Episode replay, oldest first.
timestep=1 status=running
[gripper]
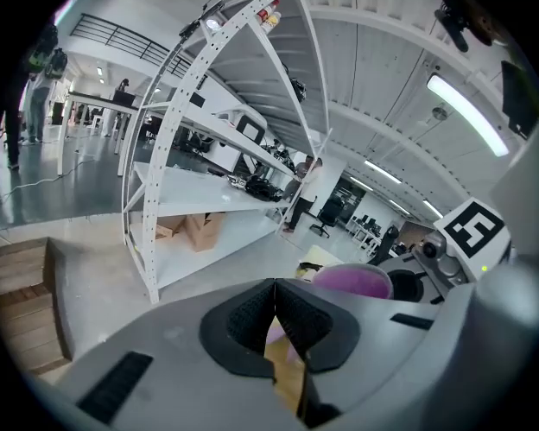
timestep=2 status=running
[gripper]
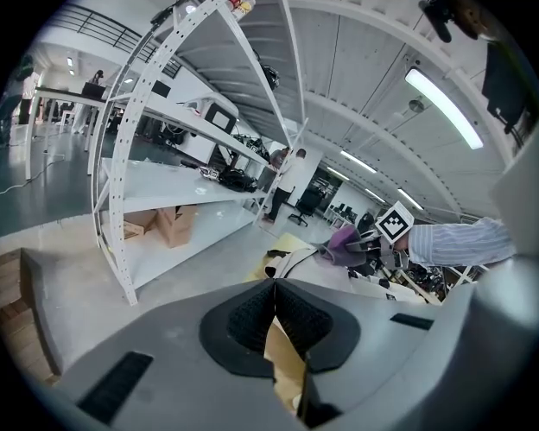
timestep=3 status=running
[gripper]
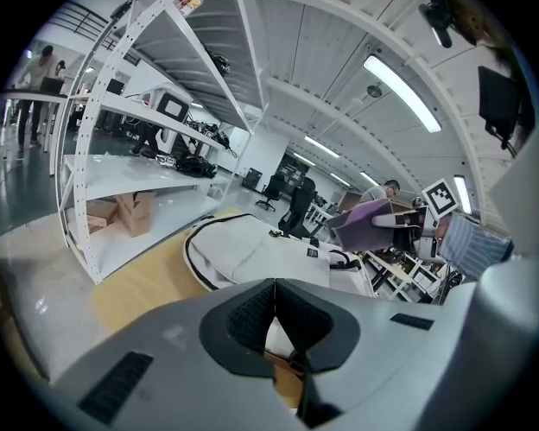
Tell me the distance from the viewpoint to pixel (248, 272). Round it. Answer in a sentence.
The photo places pixel (248, 272) at a depth of 0.21 m.
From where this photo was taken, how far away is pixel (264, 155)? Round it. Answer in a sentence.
From the look of it, pixel (264, 155) is 5.10 m from the camera.
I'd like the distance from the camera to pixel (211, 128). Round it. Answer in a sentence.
From the lens, pixel (211, 128) is about 1.09 m away.
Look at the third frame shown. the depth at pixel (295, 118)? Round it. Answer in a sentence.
The depth of pixel (295, 118) is 3.37 m.
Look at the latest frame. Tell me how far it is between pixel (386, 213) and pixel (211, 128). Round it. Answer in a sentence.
A straight line from pixel (386, 213) to pixel (211, 128) would be 1.47 m long.
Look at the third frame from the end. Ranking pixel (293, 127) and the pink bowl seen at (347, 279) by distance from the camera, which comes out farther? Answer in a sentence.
In terms of distance to the camera, between pixel (293, 127) and the pink bowl seen at (347, 279) the larger belongs to pixel (293, 127).
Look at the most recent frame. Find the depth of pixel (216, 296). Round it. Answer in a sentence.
From the lens, pixel (216, 296) is about 0.07 m away.
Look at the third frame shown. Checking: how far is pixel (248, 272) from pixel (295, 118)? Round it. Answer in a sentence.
Pixel (248, 272) and pixel (295, 118) sit about 4.46 m from each other.
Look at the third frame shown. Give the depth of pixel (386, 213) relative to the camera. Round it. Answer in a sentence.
The range from the camera to pixel (386, 213) is 0.24 m.
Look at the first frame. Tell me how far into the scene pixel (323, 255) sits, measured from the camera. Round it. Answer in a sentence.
Pixel (323, 255) lies at roughly 0.51 m from the camera.
